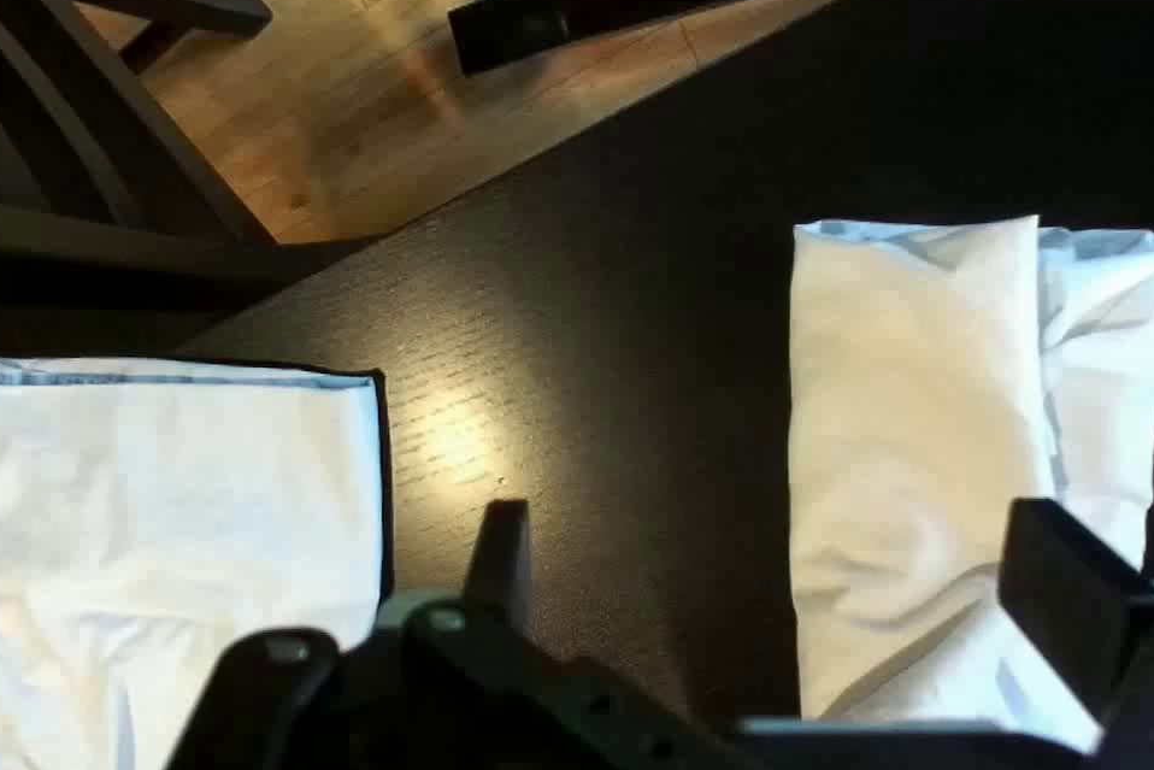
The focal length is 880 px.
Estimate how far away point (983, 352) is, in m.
0.363
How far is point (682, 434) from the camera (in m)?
0.433
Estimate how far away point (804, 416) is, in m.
0.409
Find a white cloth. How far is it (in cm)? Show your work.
Position in the image: (988, 333)
Opposite edges: (790, 451), (1151, 494)
Size in the image = √((1151 - 790)² + (494 - 451)²) = 364 px
Physical size ≈ 15.8 cm
Depth = focal length · physical size / size in the image = 880 · 15.8 / 364 = 38.2 cm
